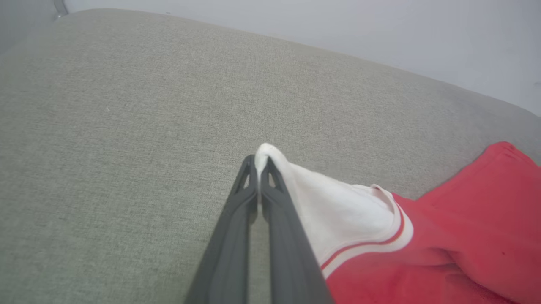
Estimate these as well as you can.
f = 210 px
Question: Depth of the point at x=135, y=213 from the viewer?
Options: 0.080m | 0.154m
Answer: 0.154m

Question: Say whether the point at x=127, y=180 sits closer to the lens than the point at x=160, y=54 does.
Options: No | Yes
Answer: Yes

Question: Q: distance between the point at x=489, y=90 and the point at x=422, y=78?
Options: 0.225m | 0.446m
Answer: 0.446m

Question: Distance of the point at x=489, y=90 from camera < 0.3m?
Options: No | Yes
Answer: No

